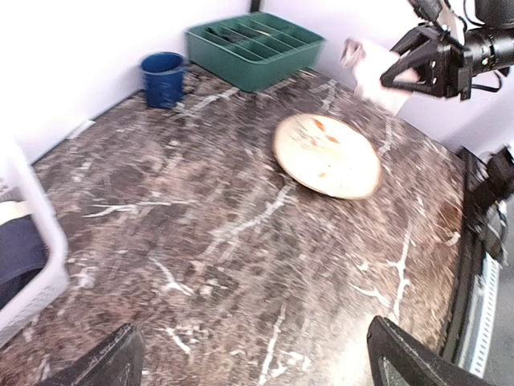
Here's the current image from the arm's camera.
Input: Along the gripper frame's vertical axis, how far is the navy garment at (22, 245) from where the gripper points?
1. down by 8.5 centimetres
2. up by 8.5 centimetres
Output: 1
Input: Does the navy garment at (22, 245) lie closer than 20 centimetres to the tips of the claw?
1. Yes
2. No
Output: 2
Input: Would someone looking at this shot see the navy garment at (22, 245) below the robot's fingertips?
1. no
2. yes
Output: 1
